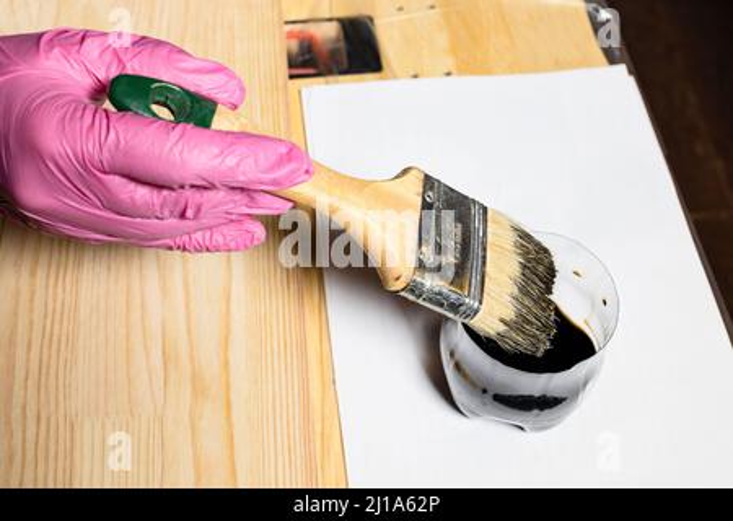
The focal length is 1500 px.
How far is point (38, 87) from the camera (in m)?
0.741
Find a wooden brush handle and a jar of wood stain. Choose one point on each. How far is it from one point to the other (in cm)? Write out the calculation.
Wooden brush handle: pixel (362, 210), depth: about 73.3 cm
Jar of wood stain: pixel (549, 372), depth: about 77.5 cm
Gap in the image plane: about 12.7 cm
Depth gap = 77.5 - 73.3 = 4.2 cm
Total distance = sqrt(gap in the image plane^2 + depth gap^2) = sqrt(12.7^2 + 4.2^2) = 13.4 cm
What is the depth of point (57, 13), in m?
0.937
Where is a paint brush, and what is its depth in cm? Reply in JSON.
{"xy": [409, 232], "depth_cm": 73.5}
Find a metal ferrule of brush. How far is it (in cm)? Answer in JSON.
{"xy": [450, 253], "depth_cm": 73.9}
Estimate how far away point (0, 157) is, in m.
0.745
